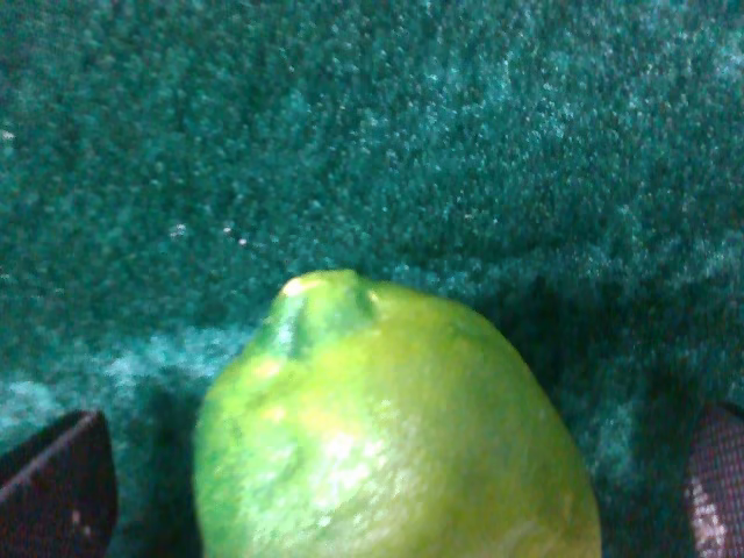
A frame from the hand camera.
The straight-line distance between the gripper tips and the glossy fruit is 3 cm.
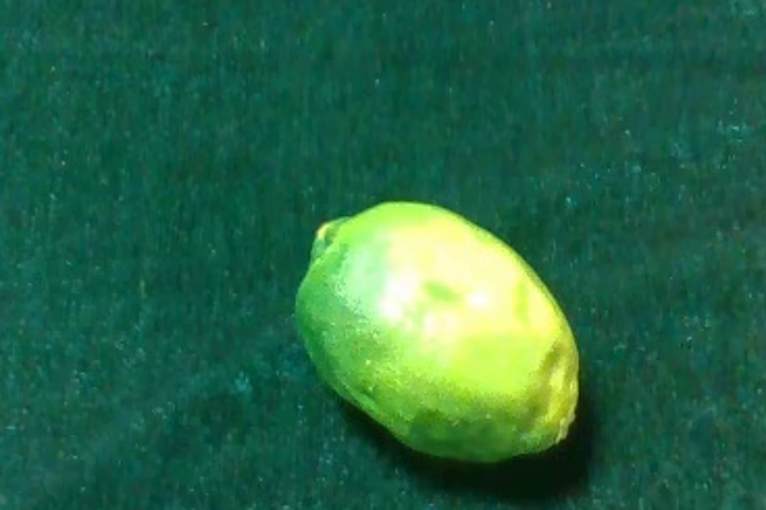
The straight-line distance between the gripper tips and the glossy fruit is 21 cm.
